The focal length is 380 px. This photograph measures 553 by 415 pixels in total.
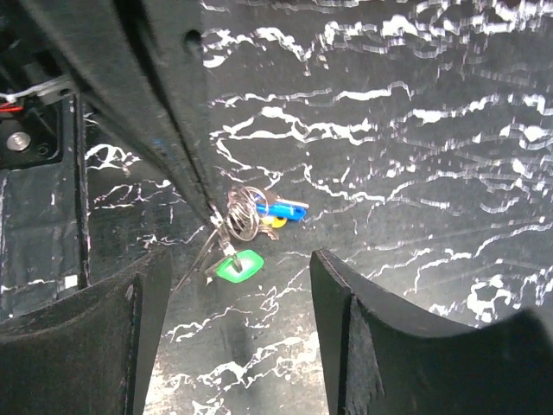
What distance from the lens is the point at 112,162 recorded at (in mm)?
342

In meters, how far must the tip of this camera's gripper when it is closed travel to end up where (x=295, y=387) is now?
0.182

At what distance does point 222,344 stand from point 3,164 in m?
0.255

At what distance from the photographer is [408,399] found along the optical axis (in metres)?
0.061

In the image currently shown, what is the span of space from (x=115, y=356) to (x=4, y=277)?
0.282 m

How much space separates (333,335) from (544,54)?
1.621 feet

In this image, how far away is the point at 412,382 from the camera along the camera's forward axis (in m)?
0.057

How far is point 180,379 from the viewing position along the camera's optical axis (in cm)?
27.9

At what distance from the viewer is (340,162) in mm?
364

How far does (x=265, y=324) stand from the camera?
0.300 m

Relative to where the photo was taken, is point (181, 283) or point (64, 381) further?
point (181, 283)

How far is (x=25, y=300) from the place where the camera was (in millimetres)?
291

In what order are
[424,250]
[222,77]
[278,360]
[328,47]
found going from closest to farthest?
[278,360]
[424,250]
[222,77]
[328,47]

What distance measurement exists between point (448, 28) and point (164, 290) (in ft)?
1.519

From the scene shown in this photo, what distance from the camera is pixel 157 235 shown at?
320mm

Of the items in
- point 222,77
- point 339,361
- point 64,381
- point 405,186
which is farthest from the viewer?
point 222,77

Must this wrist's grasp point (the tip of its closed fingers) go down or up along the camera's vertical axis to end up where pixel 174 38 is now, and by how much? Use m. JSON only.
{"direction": "up", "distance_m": 0.077}

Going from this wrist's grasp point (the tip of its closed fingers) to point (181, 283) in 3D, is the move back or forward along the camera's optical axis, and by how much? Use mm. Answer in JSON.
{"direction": "forward", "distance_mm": 157}

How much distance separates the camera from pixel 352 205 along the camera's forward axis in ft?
1.140

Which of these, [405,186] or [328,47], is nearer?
[405,186]

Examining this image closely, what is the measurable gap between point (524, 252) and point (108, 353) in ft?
1.218

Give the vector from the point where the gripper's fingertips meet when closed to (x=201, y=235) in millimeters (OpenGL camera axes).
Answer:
(-50, -5, -175)

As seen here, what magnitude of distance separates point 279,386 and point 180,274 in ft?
0.388

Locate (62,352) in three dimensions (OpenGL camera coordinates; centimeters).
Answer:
(-3.7, -2.5, -6.2)

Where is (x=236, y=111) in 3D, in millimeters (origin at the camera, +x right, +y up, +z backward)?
(-41, 96, -376)

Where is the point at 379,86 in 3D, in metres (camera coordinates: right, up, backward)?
(0.109, 0.128, -0.404)

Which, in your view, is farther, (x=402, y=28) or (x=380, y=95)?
(x=402, y=28)
